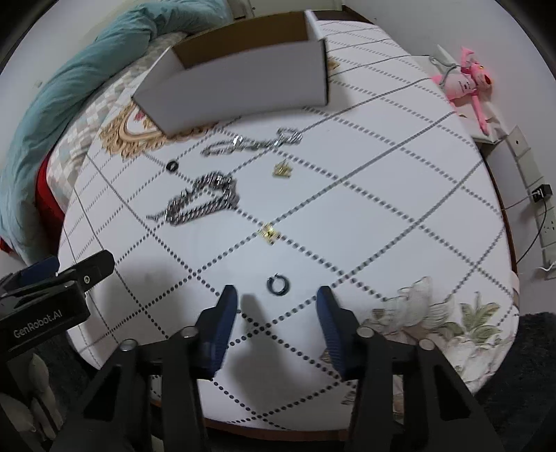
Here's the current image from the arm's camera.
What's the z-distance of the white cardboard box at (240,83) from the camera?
The white cardboard box at (240,83) sits about 14.4 centimetres away.
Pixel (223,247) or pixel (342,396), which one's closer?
Pixel (342,396), by the look of it.
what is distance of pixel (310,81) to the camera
Approximately 14.2 centimetres.
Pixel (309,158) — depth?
The depth is 15.5 centimetres.
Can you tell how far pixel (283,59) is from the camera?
12.2 centimetres.
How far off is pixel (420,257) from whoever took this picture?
11.9 centimetres.
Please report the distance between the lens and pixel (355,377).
6.3 centimetres.
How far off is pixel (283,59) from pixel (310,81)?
About 3.1 centimetres apart.
